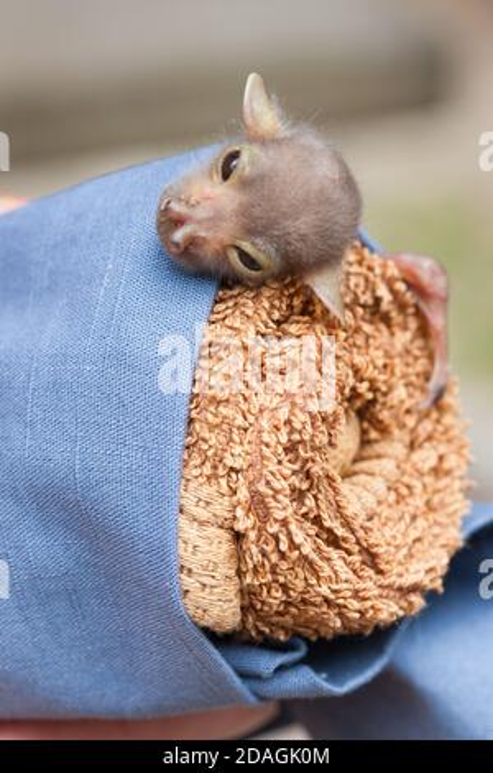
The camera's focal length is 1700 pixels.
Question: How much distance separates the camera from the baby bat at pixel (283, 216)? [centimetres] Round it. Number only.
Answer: 36

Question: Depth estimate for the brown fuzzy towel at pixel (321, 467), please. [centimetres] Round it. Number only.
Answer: 35

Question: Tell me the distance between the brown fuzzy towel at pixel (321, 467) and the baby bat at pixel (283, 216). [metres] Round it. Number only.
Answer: 0.05

